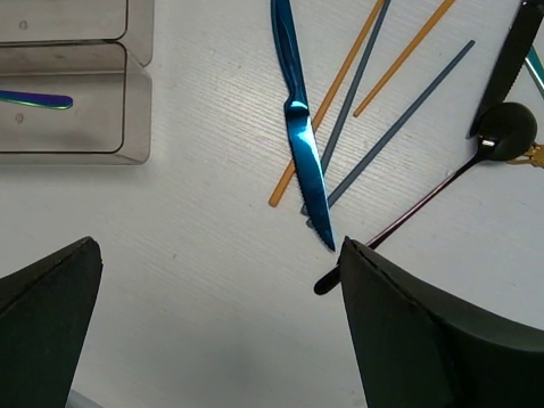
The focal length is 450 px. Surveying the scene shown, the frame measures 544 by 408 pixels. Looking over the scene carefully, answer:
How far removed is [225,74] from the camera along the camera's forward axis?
0.355m

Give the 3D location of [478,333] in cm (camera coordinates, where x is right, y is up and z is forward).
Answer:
(3.4, -2.1, 7.6)

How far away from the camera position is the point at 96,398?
350mm

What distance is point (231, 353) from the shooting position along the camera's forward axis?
1.139 feet

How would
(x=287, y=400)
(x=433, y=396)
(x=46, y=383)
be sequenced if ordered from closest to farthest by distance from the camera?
(x=433, y=396) < (x=46, y=383) < (x=287, y=400)

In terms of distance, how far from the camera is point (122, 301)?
352 mm

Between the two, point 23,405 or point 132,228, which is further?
point 132,228

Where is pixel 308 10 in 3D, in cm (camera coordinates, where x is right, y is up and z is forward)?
(2.9, 15.3, 35.5)

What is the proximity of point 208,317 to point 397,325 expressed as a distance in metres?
0.268

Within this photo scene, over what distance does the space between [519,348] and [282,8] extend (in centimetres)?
33.7

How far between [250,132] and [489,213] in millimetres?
191

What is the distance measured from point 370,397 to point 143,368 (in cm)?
27.5

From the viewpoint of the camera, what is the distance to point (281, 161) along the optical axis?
0.351m

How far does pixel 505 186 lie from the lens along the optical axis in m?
0.345

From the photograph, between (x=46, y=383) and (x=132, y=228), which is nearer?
(x=46, y=383)

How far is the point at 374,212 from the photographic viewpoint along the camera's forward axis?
0.347 m

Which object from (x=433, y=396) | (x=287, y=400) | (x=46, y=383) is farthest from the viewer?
(x=287, y=400)

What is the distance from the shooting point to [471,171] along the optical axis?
1.137 ft

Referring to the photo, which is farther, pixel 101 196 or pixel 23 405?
pixel 101 196

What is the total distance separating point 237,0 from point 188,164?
139mm

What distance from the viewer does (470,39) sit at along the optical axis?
1.149 feet

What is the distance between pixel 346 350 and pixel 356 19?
0.840 feet

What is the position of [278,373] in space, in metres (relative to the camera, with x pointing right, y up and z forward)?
(0.004, -0.130, 0.345)
